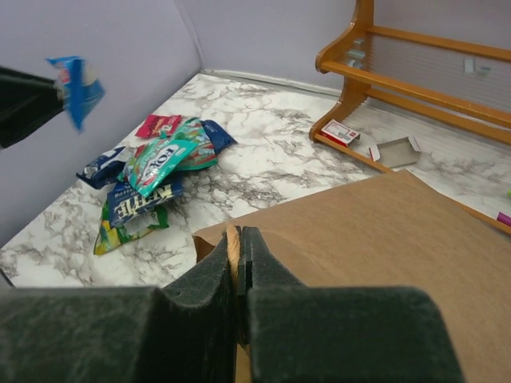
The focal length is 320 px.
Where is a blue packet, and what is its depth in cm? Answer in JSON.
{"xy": [82, 91], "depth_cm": 27.6}
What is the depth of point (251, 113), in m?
0.762
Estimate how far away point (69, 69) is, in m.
0.264
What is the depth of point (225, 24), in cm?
80.3
